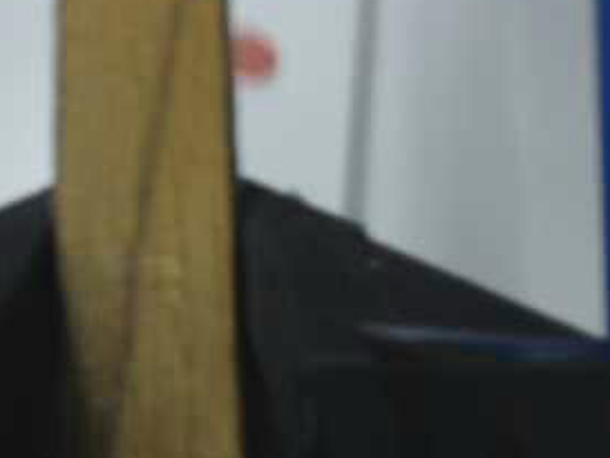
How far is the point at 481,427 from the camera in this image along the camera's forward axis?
0.285ft

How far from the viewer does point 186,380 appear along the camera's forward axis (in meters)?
0.120

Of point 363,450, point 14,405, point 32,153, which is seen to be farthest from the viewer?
point 32,153

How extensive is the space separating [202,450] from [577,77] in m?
0.318

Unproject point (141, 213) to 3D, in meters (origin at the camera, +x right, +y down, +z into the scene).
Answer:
(-0.014, -0.001, 0.122)

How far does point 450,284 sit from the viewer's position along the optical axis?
4.58 inches

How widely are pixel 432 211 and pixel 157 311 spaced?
0.269 m

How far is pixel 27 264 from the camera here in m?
0.118

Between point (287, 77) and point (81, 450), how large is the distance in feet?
0.859

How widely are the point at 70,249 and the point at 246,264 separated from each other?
2.0 centimetres

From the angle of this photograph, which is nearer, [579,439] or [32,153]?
[579,439]

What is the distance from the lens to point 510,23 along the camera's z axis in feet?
1.377

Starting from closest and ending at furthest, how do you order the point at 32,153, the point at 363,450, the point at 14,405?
1. the point at 363,450
2. the point at 14,405
3. the point at 32,153

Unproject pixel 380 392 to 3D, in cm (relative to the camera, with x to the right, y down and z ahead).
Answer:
(0.5, 1.0, 9.0)

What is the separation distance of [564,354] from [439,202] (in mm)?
294

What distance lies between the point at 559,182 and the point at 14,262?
299mm

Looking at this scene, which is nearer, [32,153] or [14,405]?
[14,405]

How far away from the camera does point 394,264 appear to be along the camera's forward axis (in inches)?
4.76

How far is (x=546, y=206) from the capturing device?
39.7cm

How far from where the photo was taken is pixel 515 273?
38.5cm

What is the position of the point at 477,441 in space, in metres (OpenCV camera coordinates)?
(0.010, 0.012, 0.085)

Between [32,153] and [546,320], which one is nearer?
[546,320]

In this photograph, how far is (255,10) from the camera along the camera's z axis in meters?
0.378
